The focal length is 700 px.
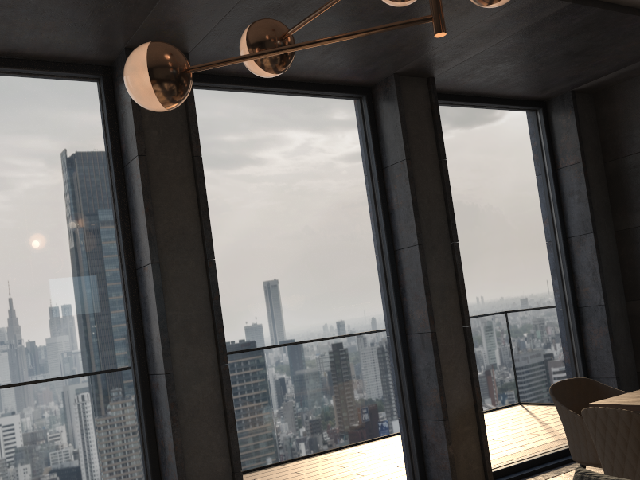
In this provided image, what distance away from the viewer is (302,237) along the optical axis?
469 centimetres

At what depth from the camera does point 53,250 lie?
3.79 meters

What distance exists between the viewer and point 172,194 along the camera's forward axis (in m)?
3.94

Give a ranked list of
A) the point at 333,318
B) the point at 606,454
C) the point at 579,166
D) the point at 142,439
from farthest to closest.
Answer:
1. the point at 579,166
2. the point at 333,318
3. the point at 142,439
4. the point at 606,454

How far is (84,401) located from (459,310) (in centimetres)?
262

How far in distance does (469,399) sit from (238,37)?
2.84 meters

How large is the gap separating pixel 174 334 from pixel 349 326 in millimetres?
1400

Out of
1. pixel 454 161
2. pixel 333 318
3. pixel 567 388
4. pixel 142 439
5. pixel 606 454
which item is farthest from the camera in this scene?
pixel 454 161

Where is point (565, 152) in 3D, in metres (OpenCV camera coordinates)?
(2.08, -0.73, 6.11)

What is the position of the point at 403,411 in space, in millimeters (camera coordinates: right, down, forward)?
(585, 1209, 4897)

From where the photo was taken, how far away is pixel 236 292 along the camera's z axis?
4.35 metres

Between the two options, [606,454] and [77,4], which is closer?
[606,454]

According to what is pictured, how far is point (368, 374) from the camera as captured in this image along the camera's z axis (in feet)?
15.7

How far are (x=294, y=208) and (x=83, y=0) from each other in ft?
6.20

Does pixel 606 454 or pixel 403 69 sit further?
pixel 403 69

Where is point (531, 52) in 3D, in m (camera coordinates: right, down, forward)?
(1.44, -1.28, 4.97)

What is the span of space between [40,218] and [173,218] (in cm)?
71

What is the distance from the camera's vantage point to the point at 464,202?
18.3 feet

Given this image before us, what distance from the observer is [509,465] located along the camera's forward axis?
5.35 m

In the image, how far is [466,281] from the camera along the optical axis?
5439 millimetres

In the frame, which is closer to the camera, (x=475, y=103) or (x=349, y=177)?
(x=349, y=177)

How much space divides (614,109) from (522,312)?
6.25 feet

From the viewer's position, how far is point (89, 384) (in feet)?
12.3
